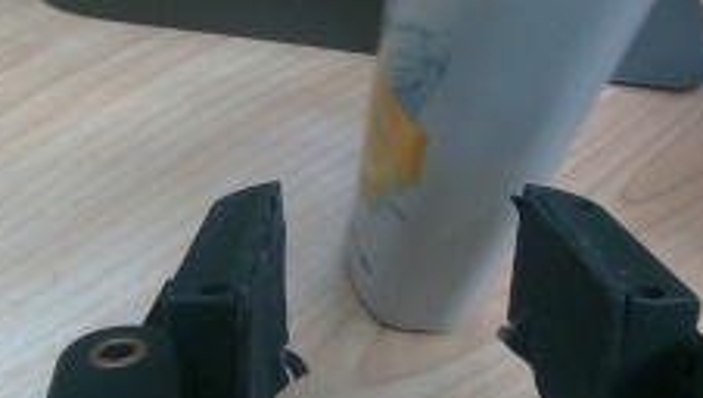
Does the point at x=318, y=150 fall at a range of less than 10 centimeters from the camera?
no

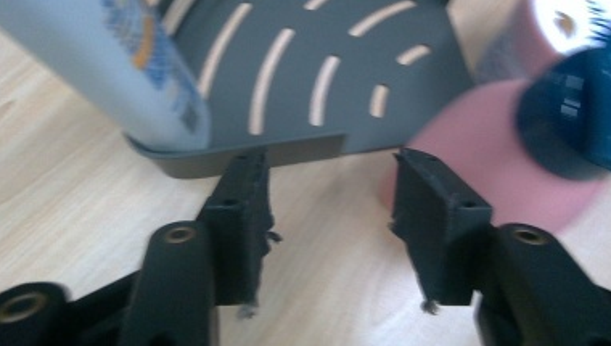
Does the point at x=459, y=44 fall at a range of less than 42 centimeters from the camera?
yes

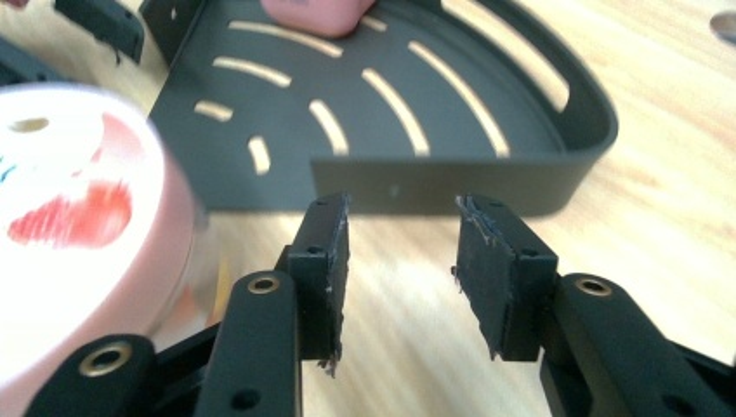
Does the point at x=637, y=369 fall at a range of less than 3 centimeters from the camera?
no

